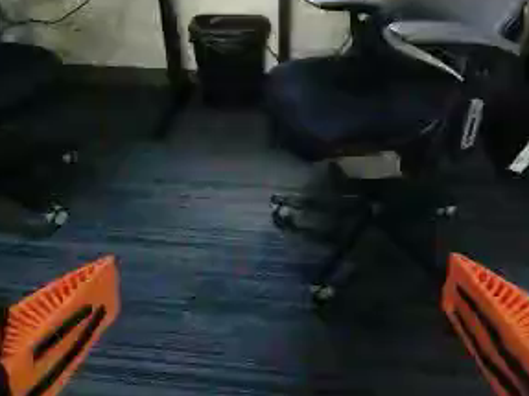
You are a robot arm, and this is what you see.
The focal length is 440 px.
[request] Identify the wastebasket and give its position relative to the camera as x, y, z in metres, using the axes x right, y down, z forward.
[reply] (-0.201, -0.599, 2.058)
